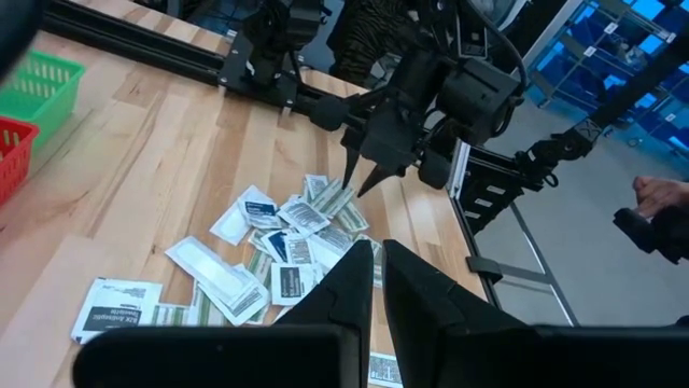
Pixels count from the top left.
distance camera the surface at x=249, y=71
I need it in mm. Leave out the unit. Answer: 576
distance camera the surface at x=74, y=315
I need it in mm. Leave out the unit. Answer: 276
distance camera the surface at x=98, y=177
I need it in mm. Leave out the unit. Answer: 367
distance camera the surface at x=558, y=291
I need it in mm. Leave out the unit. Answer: 1992
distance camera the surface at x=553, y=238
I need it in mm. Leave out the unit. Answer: 2390
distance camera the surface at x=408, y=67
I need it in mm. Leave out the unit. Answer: 377
